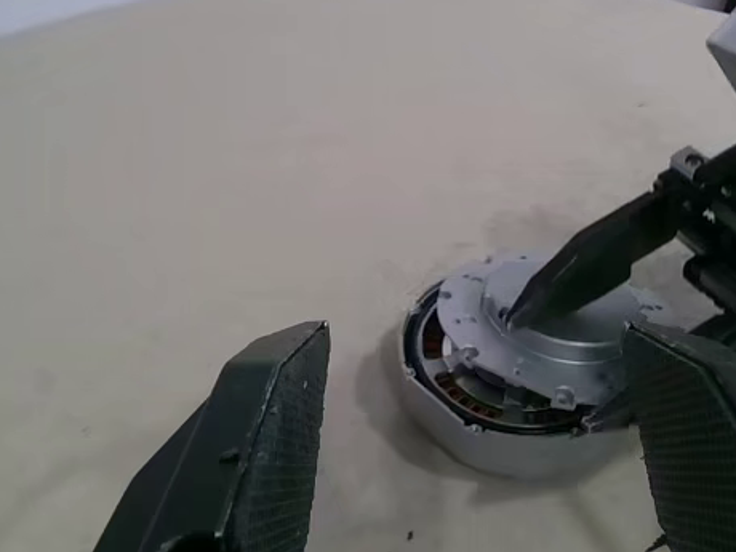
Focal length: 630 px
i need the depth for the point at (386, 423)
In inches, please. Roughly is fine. 9 in
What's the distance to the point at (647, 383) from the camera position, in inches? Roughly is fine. 4 in
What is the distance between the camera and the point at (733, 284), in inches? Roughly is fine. 7 in
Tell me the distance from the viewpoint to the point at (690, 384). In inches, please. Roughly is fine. 3 in
